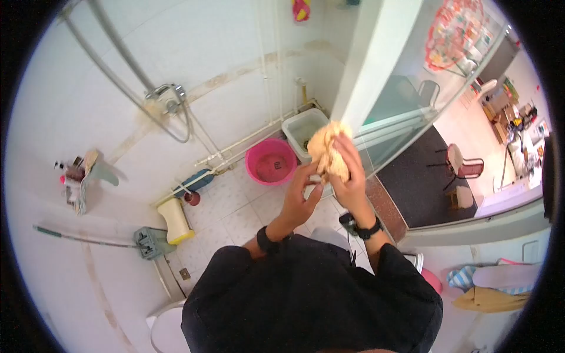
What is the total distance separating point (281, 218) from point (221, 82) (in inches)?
31.28

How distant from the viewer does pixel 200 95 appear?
31.30 inches

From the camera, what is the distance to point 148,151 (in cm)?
85.5

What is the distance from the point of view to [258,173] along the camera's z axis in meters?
1.627

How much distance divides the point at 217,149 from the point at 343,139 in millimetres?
1105

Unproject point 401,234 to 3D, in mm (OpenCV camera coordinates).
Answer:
(1206, 556, 1432)

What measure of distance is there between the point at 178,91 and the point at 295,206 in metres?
0.716

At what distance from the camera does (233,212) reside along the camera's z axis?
60.56 inches

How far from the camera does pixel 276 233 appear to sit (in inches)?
14.00

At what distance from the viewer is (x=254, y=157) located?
166.0cm

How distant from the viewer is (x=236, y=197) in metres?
1.571

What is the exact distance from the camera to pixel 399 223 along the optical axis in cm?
142.8

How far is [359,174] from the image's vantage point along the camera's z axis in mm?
301

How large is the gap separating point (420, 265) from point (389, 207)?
673 mm

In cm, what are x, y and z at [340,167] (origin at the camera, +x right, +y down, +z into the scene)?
(10.5, -2.0, 30.1)

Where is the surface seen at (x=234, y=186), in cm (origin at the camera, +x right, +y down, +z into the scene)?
(-41.7, 7.0, 162.3)
